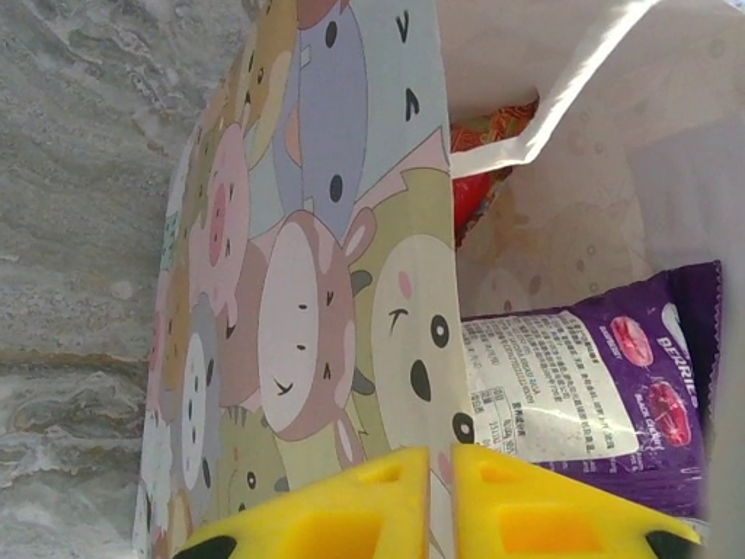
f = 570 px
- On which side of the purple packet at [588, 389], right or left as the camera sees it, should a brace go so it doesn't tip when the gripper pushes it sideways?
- Right.
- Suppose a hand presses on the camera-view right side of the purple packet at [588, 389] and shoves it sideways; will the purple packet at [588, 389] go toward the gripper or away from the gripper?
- Toward the gripper.
